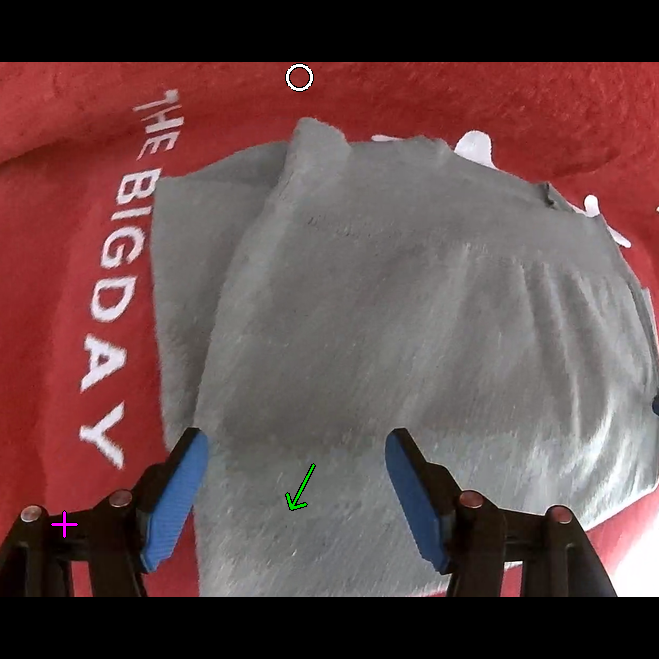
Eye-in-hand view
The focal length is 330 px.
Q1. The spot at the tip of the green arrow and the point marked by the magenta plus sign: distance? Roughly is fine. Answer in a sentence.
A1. In the real scene, the spot at the tip of the green arrow and the point marked by the magenta plus sign are separated by 9 centimetres, point to point.

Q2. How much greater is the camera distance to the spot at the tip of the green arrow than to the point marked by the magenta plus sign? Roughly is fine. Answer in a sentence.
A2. Relative to the camera, the spot at the tip of the green arrow is deeper than the point marked by the magenta plus sign by 7 centimetres.

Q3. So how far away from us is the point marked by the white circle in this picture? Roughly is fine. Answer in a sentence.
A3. The point marked by the white circle appears at a camera distance of 18 centimetres.

